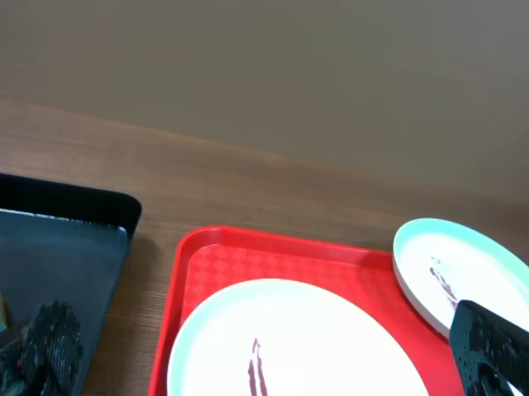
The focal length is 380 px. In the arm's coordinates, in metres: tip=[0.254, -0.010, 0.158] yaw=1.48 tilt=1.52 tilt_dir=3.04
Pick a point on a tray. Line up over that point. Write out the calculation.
Tray: at (231, 264)
Going straight down, the gripper lands: below the picture
Gap right in the picture ≈ 0.008 m
Gap up in the picture ≈ 0.220 m
Picture right, in the arm's axes = (cos(yaw), sin(yaw)) = (cos(1.48), sin(1.48)) = (0.091, 0.996)
Picture up, in the arm's axes = (-sin(yaw), cos(yaw)) = (-0.996, 0.091)
Move = gap right × picture right + gap up × picture up = 0.008 × (0.091, 0.996) + 0.220 × (-0.996, 0.091) = (-0.218, 0.028) m
Goal = tip + move = (0.254, -0.010) + (-0.218, 0.028) = (0.036, 0.018) m
Length of the move = √((-0.218)² + 0.028²) = 0.220 m
Lined up before the move (within 0.02 m)? 0.220 ≥ 0.02, so no
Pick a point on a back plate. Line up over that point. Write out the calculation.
Back plate: at (480, 282)
Going straight down, the gripper lands: below the picture
Gap right in the picture ≈ 0.294 m
Gap up in the picture ≈ 0.256 m
Picture right, in the arm's axes = (cos(yaw), sin(yaw)) = (cos(1.48), sin(1.48)) = (0.091, 0.996)
Picture up, in the arm's axes = (-sin(yaw), cos(yaw)) = (-0.996, 0.091)
Move = gap right × picture right + gap up × picture up = 0.294 × (0.091, 0.996) + 0.256 × (-0.996, 0.091) = (-0.228, 0.316) m
Goal = tip + move = (0.254, -0.010) + (-0.228, 0.316) = (0.026, 0.306) m
Length of the move = √((-0.228)² + 0.316²) = 0.390 m
Lined up before the move (within 0.02 m)? 0.390 ≥ 0.02, so no
